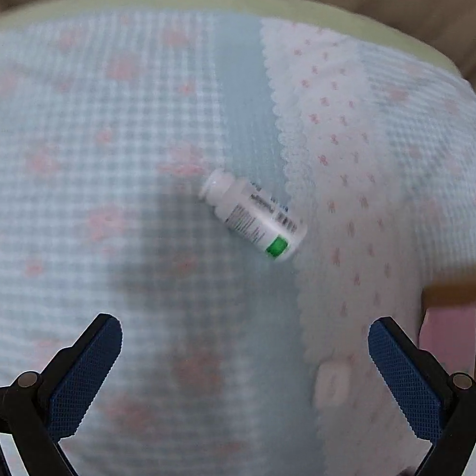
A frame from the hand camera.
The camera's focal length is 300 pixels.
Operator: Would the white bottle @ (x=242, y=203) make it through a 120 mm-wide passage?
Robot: yes
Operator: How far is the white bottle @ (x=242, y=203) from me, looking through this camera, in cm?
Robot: 29 cm
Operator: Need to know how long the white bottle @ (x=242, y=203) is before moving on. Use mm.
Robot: 114 mm
